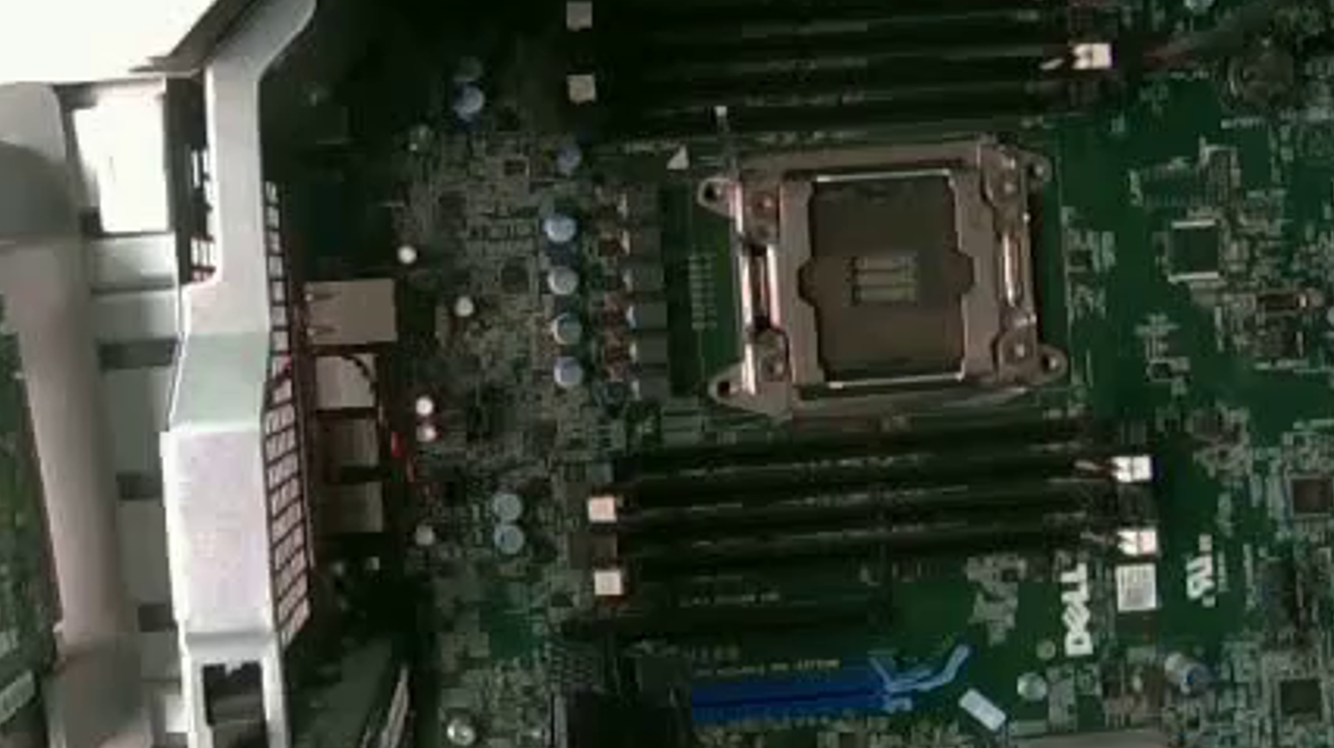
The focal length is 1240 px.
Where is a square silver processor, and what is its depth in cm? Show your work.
Location: (887, 289)
Opposite edges: (737, 293), (1027, 265)
Apparent size = sqrt((1027 - 737)^2 + (293 - 265)^2) = 291 px
Actual size ≈ 8.4 cm
Distance from the camera = focal length * actual size / apparent size = 1240 * 8.4 / 291 = 35.8 cm
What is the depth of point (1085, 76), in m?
0.341
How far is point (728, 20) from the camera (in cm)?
35.4
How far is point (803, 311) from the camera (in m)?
0.349
